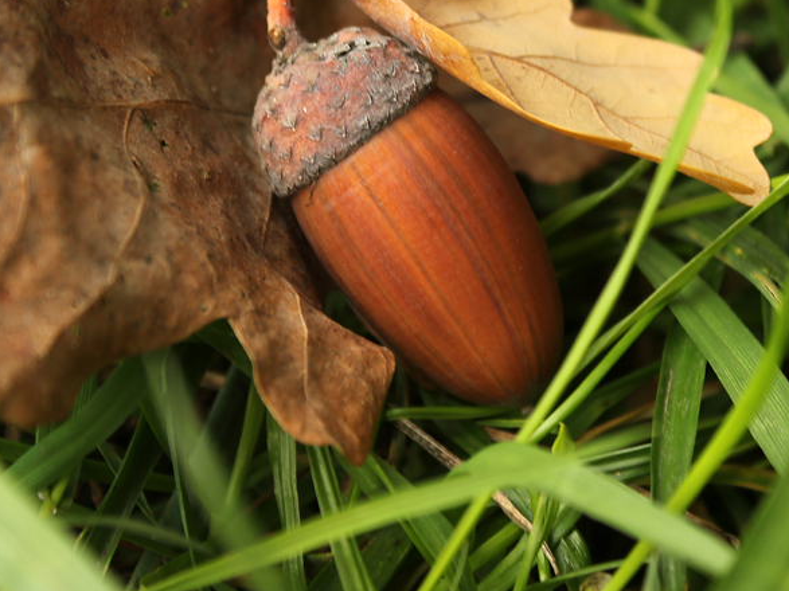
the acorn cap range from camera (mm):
69
